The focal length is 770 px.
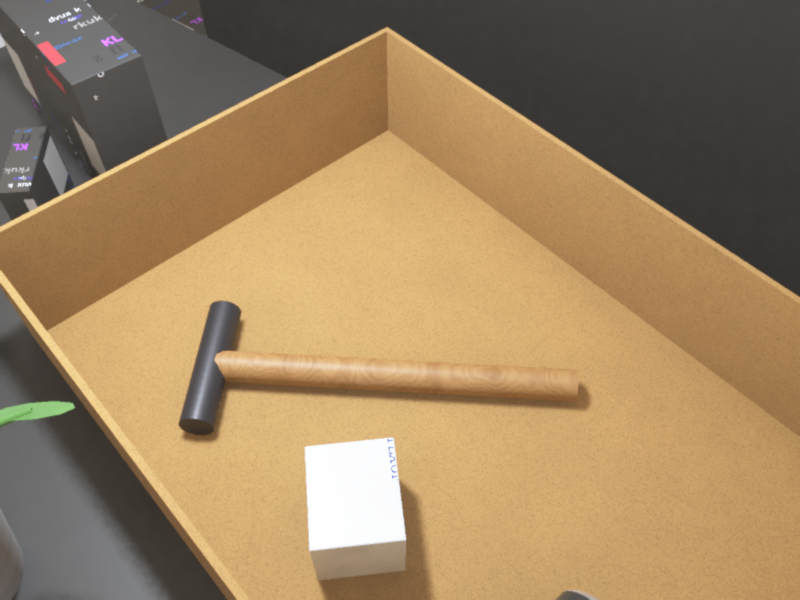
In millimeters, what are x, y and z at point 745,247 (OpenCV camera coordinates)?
(362, -55, 809)

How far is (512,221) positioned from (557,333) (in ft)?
0.426

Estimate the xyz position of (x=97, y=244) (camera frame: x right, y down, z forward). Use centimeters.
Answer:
(-24.8, -4.5, 63.2)

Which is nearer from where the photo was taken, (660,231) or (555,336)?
(660,231)

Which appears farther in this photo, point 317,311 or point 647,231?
point 317,311

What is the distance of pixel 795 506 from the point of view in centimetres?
55.8

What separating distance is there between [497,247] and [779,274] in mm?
322

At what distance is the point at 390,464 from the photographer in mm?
513

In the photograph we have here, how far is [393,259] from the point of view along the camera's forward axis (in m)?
0.700

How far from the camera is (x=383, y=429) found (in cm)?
59.5

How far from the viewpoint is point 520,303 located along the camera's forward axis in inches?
26.35

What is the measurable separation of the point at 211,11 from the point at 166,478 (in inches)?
31.28

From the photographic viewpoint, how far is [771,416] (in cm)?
60.2

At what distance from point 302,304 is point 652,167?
0.408m

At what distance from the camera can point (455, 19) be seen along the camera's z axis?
853 millimetres

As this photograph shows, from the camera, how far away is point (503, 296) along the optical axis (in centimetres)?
67.4

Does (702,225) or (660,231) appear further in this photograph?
(702,225)
